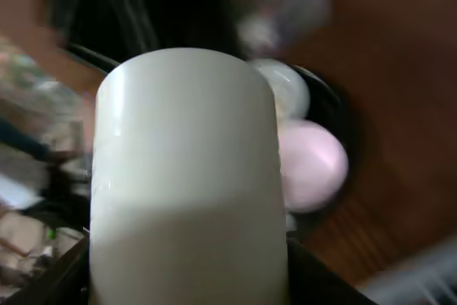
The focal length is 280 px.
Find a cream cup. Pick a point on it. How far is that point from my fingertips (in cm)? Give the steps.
Where the fingertips would meet: pixel (188, 253), depth ≈ 9.5 cm
Cream cup: pixel (187, 170), depth ≈ 6.8 cm
Forward = object depth - fingertip depth = 6.8 - 9.5 = -2.7 cm
Right of the fingertips ≈ 0.0 cm
Down from the fingertips ≈ -3.0 cm
Straight-line distance = sqrt(forward^2 + right^2 + down^2) = sqrt((-2.7)^2 + 0.0^2 + (-3.0)^2) = 4.0 cm
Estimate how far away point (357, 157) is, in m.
0.367
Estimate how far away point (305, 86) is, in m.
0.444
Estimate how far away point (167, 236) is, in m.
0.064
